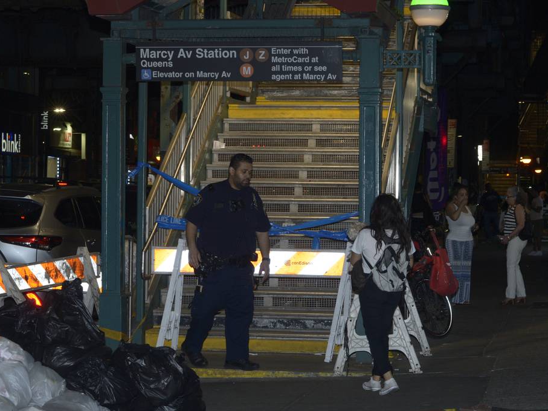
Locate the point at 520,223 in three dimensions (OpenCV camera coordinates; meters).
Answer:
(3.50, 0.26, 13.11)

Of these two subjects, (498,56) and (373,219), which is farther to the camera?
(498,56)

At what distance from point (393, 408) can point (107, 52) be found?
4520mm

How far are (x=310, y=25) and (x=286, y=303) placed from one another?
10.5 feet

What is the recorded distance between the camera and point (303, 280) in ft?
35.2

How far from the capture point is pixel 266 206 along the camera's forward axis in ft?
38.8

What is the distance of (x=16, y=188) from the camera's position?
37.5ft

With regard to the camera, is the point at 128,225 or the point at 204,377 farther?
the point at 128,225

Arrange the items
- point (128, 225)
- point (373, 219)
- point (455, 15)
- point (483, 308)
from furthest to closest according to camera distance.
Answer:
point (455, 15), point (128, 225), point (483, 308), point (373, 219)

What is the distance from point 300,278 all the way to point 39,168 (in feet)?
67.2

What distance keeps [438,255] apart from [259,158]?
3.07 m

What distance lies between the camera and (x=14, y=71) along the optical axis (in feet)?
92.5

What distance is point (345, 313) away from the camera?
28.4 feet

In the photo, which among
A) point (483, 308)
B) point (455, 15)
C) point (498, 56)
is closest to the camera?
point (483, 308)

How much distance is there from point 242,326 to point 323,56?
8.68 feet

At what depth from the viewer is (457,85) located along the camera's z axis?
106 ft

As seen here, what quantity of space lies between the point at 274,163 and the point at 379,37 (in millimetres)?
3898

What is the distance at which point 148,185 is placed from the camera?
29.6 meters

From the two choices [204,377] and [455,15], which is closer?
[204,377]

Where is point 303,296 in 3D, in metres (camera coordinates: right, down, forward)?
(0.33, 1.02, 10.31)

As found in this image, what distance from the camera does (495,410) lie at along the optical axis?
6.98 metres

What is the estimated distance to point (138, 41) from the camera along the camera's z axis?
926 cm

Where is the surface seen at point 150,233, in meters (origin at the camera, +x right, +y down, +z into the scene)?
(-1.35, 0.31, 10.01)
